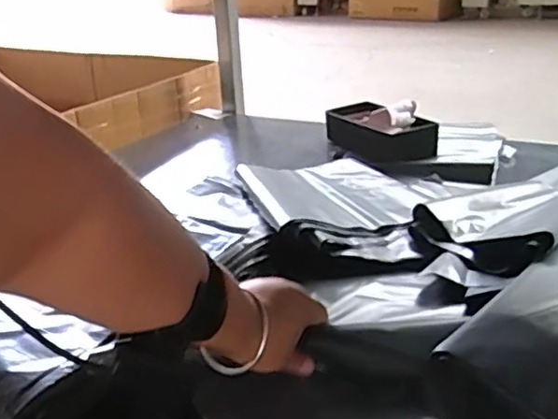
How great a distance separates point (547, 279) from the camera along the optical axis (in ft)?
1.90

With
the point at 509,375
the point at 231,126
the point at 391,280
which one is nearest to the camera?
the point at 509,375

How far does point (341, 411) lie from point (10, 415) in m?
0.27

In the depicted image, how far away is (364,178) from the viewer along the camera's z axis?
967 mm

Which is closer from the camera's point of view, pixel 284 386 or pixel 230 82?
pixel 284 386

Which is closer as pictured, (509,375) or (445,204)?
(509,375)

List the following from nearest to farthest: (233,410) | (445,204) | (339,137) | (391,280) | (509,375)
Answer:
(509,375) < (233,410) < (391,280) < (445,204) < (339,137)

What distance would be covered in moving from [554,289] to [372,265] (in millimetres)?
211

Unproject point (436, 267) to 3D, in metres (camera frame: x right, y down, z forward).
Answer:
(0.172, 0.063, 0.674)

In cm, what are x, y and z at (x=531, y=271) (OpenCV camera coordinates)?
(24.6, 6.1, 60.1)

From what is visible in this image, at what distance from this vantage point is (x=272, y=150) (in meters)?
1.26

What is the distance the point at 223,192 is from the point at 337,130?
1.113ft

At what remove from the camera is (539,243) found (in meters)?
0.63

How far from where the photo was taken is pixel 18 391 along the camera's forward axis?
1.647 feet

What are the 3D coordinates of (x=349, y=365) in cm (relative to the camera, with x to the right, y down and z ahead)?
(6.3, 13.9, 54.6)

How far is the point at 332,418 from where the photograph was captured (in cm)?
51.5

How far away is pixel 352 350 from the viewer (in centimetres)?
54.8

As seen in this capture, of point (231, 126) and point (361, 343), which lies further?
point (231, 126)

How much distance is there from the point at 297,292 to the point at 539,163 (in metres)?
0.69

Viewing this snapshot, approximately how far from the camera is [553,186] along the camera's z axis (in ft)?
2.99

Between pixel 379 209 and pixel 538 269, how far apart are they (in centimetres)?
28.3

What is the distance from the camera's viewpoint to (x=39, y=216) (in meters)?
0.26

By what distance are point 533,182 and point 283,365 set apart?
1.784 ft
